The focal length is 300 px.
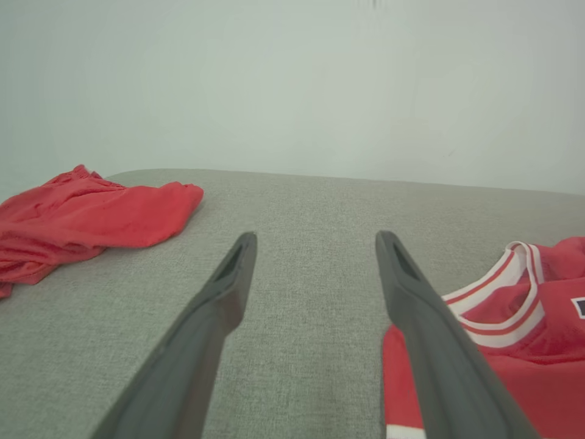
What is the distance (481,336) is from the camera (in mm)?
188

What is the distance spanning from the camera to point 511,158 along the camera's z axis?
1.921 feet

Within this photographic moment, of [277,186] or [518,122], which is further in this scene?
[518,122]

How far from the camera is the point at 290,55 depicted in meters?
0.536

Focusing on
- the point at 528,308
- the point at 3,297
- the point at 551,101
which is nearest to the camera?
the point at 528,308

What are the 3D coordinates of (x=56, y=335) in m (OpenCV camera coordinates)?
(-0.165, 0.081, 0.207)

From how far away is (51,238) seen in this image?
0.805ft

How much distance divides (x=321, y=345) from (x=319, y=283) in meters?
0.056

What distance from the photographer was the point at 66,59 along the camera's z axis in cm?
56.1

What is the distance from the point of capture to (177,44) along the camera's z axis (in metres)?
0.540

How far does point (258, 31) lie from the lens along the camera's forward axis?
52.2 centimetres

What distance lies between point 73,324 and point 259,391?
0.482 feet

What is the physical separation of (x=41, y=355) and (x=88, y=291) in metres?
0.056

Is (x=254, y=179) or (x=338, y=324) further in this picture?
(x=254, y=179)

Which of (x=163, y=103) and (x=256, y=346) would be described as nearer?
(x=256, y=346)

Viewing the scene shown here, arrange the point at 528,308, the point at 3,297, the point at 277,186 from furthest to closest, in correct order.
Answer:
the point at 277,186 > the point at 3,297 > the point at 528,308

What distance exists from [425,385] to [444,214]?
0.324 m

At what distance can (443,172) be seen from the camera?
61.1 centimetres

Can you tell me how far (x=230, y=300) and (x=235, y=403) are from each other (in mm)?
121

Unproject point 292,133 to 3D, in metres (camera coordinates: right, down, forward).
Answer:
(0.000, -0.171, 0.600)

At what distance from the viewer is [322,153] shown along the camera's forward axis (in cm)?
61.4

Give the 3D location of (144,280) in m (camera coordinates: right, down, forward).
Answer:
(-0.123, 0.051, 0.250)

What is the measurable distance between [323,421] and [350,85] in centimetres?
54.1
